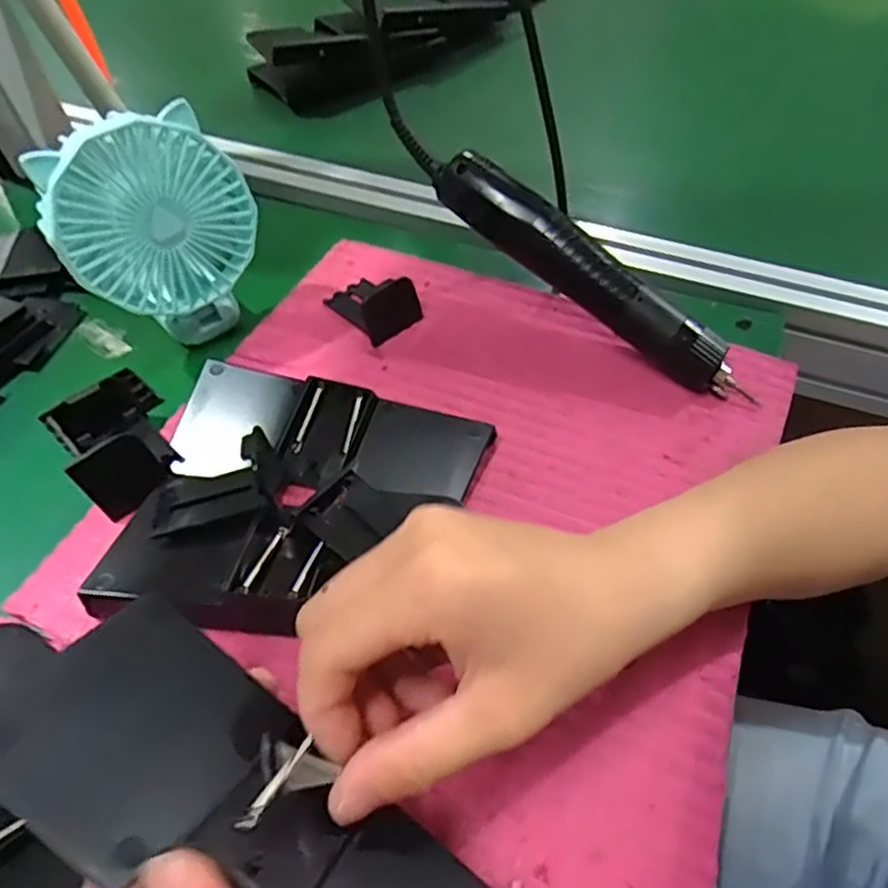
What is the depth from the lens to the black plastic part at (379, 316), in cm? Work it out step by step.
Opposite edges: (346, 321), (411, 280)
Real span across the line of sight ≈ 4.8 cm
Span in the image = √((411 - 346)² + (321 - 280)²) = 77 px
Focal length ≈ 670 px
Distance from the camera = focal length × real span / span in the image = 670 × 4.8 / 77 = 41.8 cm
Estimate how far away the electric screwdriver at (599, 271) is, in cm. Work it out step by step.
Opposite edges: (439, 166), (741, 390)
Real span across the line of sight ≈ 22.2 cm
Span in the image = √((741 - 439)² + (390 - 166)²) = 376 px
Distance from the camera = focal length × real span / span in the image = 670 × 22.2 / 376 = 39.6 cm
